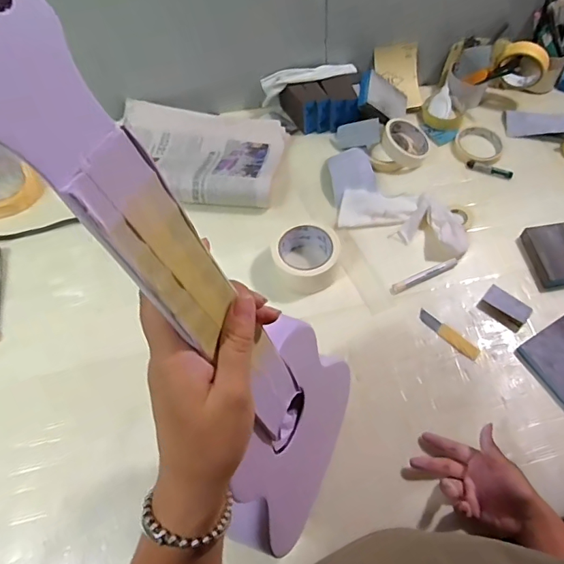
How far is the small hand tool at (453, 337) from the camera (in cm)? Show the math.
Opposite edges: (420, 311), (477, 357)
Actual size across the view: about 10.5 cm
Apparent size = sqrt((477 - 420)^2 + (357 - 311)^2) = 73 px
Focal length: about 460 px
Depth = focal length * actual size / apparent size = 460 * 10.5 / 73 = 66.2 cm
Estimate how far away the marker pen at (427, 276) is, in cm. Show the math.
Opposite edges: (390, 292), (458, 260)
Actual size across the view: about 11.3 cm
Apparent size = sqrt((458 - 390)^2 + (292 - 260)^2) = 75 px
Depth = focal length * actual size / apparent size = 460 * 11.3 / 75 = 69.3 cm
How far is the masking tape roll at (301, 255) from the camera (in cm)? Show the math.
Opposite edges: (305, 223), (305, 294)
Actual size across the view: about 10.6 cm
Apparent size = 294 - 223 = 71 px
Depth = focal length * actual size / apparent size = 460 * 10.6 / 71 = 68.7 cm
